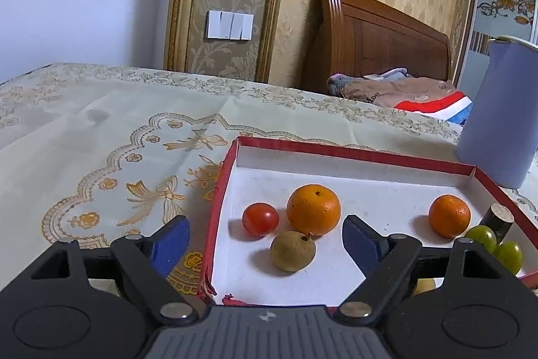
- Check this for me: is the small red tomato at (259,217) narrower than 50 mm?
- yes
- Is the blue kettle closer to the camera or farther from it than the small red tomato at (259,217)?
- farther
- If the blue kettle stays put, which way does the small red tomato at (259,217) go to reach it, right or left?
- right
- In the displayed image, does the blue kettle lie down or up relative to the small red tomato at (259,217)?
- up
